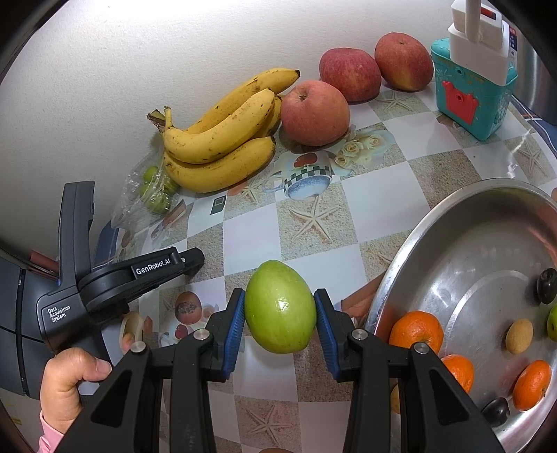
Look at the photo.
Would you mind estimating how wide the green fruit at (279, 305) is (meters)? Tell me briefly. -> About 0.035 m.
